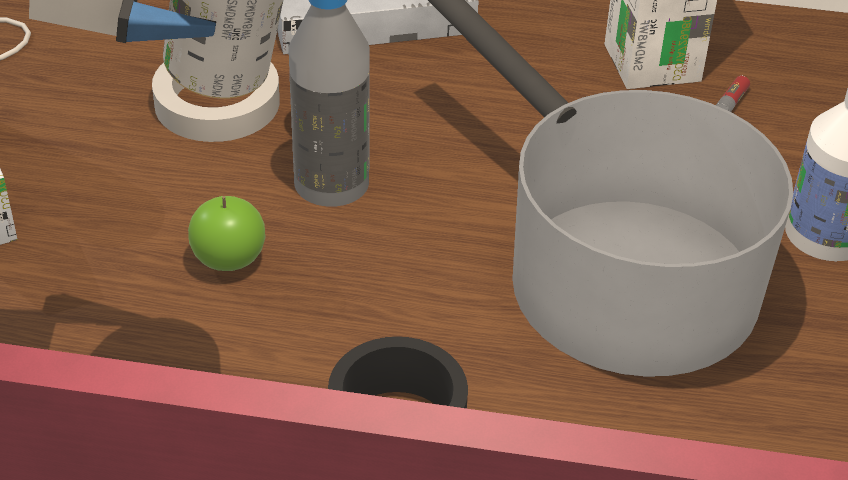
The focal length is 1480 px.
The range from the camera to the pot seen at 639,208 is 122.1cm.
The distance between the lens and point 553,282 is 106.9cm.
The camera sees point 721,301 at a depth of 104.8cm.
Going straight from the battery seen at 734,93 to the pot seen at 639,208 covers 17.8cm.
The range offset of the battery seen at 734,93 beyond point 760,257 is 28.2cm.
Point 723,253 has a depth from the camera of 118.4cm.
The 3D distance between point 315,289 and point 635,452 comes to 57.8cm.
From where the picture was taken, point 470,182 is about 124.6cm away.
